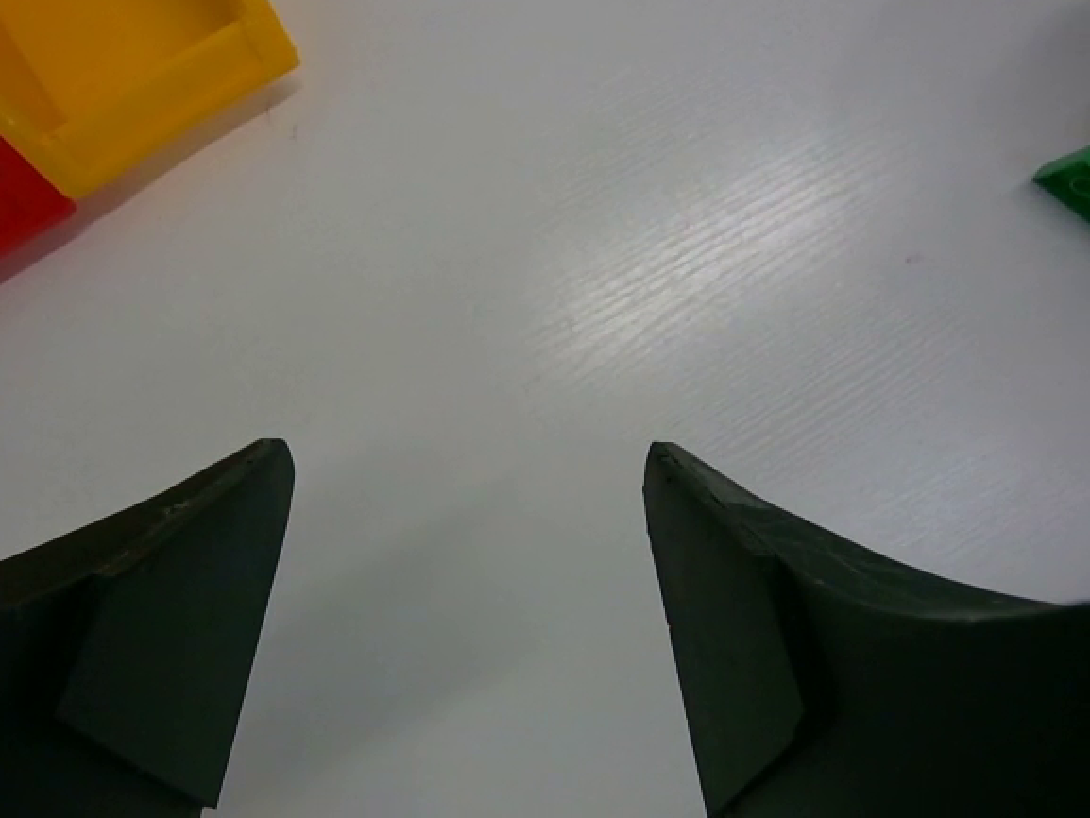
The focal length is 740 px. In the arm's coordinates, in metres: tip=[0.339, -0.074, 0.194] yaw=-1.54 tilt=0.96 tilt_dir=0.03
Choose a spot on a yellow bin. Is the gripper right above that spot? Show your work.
Yellow bin: at (95, 33)
Where the gripper would land: (482, 443)
Gap right in the picture ≈ -0.179 m
Gap up in the picture ≈ 0.192 m
Picture right, in the arm's axes = (cos(yaw), sin(yaw)) = (cos(-1.54), sin(-1.54)) = (0.031, -1.000)
Picture up, in the arm's axes = (-sin(yaw), cos(yaw)) = (1.000, 0.031)
Move = gap right · picture right + gap up · picture up = -0.179 · (0.031, -1.000) + 0.192 · (1.000, 0.031) = (0.186, 0.185) m
Target = tip + move = (0.339, -0.074) + (0.186, 0.185) = (0.525, 0.111) m
Distance to move = √(0.186² + 0.185²) = 0.262 m
Lined up (within 0.02 m)? 0.262 ≥ 0.02, so no
